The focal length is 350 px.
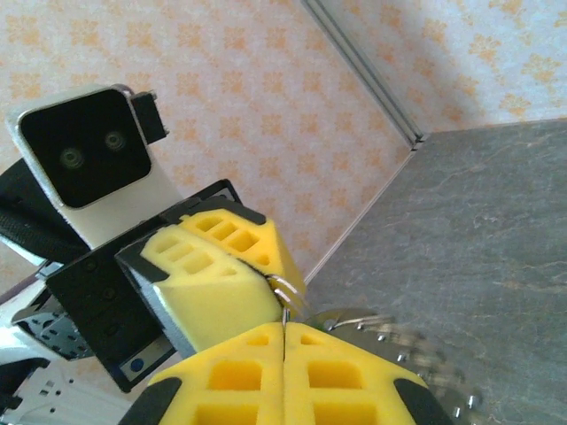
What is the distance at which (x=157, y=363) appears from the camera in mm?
167

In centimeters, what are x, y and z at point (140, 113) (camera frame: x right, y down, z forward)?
(-6.9, -4.5, 16.1)

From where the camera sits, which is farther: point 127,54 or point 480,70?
point 127,54

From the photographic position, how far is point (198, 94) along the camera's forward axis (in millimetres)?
727

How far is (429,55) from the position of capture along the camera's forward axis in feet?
2.23

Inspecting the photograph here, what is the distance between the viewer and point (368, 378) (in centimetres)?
6.5

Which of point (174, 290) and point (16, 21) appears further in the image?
point (16, 21)

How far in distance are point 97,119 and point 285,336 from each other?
4.89 inches

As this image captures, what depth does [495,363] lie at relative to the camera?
38.6cm

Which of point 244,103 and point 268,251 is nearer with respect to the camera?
point 268,251

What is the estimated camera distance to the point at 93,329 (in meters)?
0.15

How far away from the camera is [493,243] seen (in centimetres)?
50.0

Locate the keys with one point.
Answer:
(412,354)

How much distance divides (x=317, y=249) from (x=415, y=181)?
0.29 meters

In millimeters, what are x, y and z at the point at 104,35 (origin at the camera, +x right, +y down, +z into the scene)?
(-346, -330, 651)

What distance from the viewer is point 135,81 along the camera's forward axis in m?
0.68

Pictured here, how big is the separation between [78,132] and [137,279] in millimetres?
69

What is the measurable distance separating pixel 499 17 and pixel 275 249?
0.61 metres
